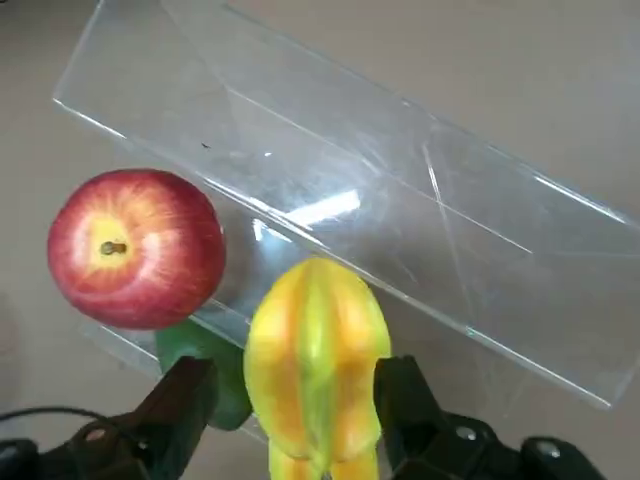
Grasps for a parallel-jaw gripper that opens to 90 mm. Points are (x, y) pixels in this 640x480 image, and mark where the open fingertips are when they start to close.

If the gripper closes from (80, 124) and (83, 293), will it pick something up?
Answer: No

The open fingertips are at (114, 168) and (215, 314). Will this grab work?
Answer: Yes

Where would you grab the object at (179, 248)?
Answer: [[143, 160], [162, 337]]

